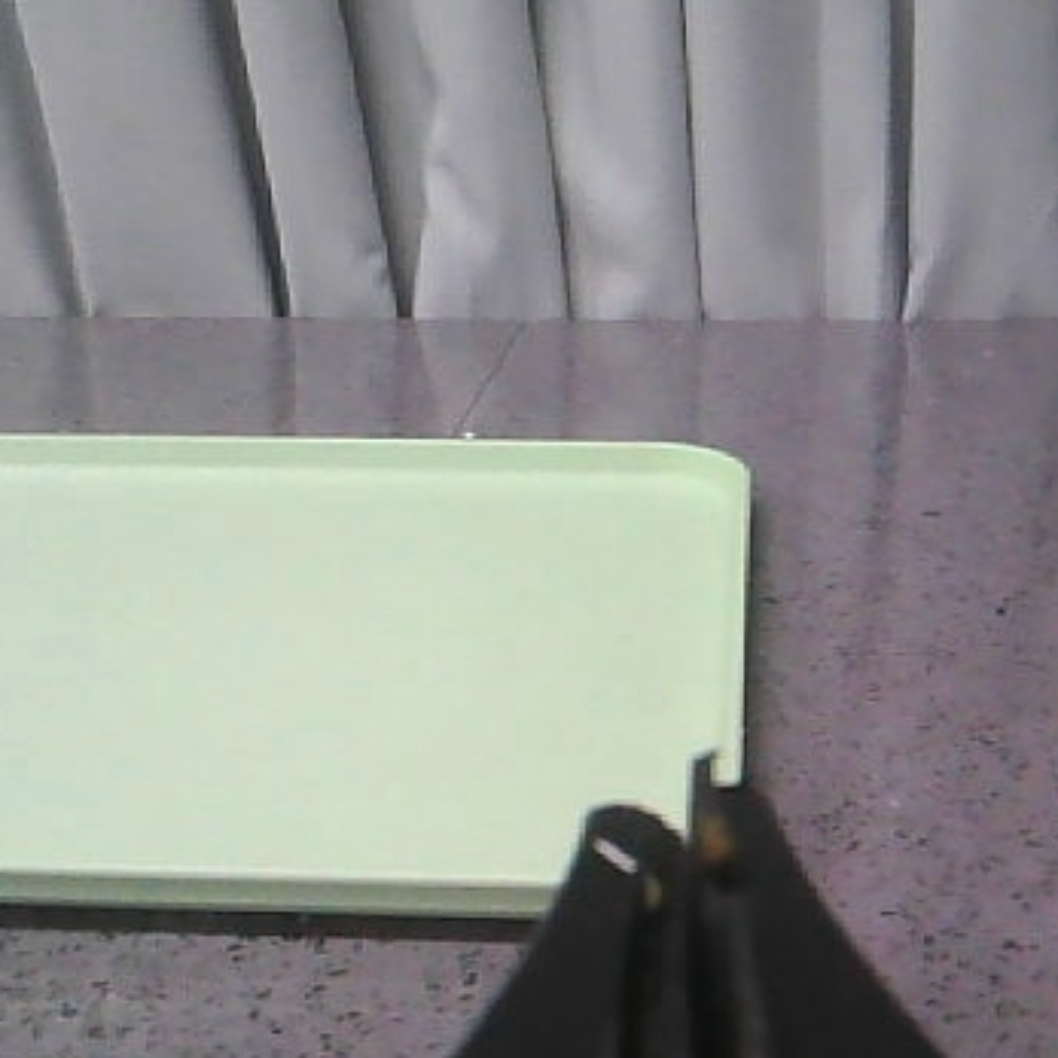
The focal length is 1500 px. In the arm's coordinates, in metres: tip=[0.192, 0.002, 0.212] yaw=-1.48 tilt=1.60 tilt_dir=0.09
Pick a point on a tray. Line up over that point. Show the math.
Tray: pixel (129, 672)
Spot straight below the gripper: below the image
Offset right in the image ≈ -0.142 m
Offset up in the image ≈ 0.247 m
Image right, in the arm's axes = (cos(yaw), sin(yaw)) = (cos(-1.48), sin(-1.48)) = (0.091, -0.996)
Image up, in the arm's axes = (-sin(yaw), cos(yaw)) = (0.996, 0.091)
Move = offset right × image right + offset up × image up = -0.142 × (0.091, -0.996) + 0.247 × (0.996, 0.091) = (0.233, 0.164) m
Target = tip + move = (0.192, 0.002) + (0.233, 0.164) = (0.425, 0.166) m
Distance to move = √(0.233² + 0.164²) = 0.285 m
Already lined up (within 0.02 m)? 0.285 ≥ 0.02, so no
